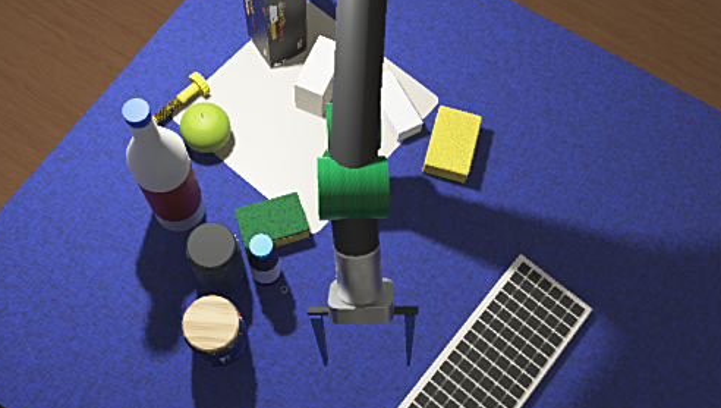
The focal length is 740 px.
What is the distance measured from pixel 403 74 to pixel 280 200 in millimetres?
312

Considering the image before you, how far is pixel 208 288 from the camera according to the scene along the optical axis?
1.06 m

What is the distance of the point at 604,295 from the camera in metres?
1.11

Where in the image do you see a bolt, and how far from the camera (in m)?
[183, 96], 1.161 m

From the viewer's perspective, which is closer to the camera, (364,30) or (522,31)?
(364,30)

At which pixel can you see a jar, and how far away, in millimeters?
(214,330), 946 millimeters

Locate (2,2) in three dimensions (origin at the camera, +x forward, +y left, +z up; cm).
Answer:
(198.5, 96.4, 54.2)

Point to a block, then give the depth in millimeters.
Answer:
(397, 109), 1169 millimeters

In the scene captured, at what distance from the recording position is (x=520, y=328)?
3.501 feet

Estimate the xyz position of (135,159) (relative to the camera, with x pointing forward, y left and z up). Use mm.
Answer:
(915, 279, 56)

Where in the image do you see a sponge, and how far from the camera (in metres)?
(452, 144), 1.143 metres

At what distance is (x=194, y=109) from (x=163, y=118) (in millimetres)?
73

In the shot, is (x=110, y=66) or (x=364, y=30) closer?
(x=364, y=30)

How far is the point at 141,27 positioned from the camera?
1.98 meters

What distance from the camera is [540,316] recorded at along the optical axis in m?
1.07

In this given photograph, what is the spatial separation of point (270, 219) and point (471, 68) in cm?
43.2

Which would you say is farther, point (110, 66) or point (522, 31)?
point (110, 66)

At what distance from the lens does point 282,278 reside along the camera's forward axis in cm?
108.8

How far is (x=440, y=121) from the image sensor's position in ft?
3.80

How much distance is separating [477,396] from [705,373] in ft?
1.11

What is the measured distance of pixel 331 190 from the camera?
74.4 centimetres
